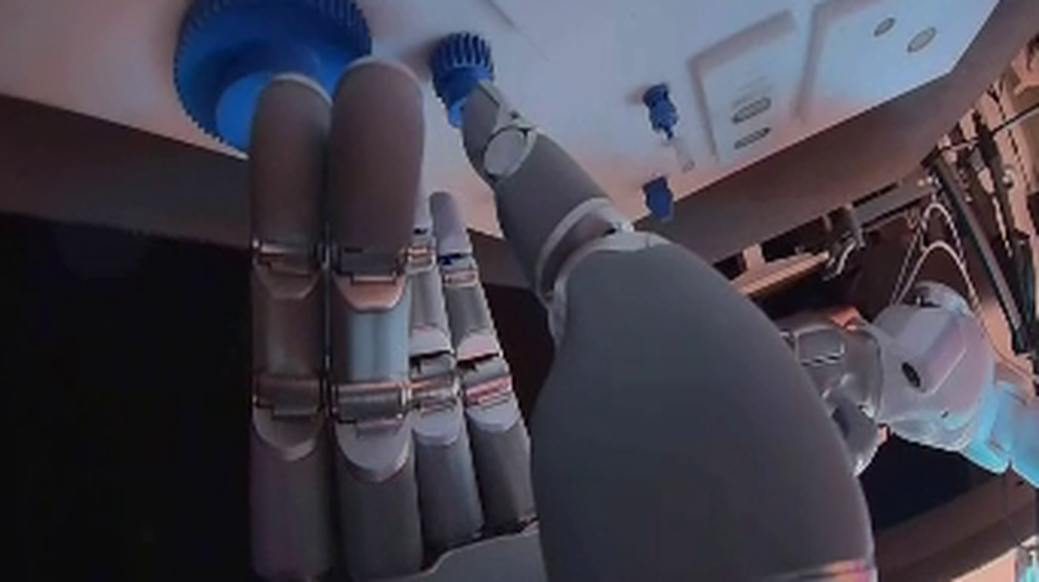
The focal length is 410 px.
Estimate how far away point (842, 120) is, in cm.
26.5
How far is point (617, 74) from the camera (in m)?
0.168
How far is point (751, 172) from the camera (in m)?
0.331
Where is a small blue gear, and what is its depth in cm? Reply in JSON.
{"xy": [458, 62], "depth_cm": 12.4}
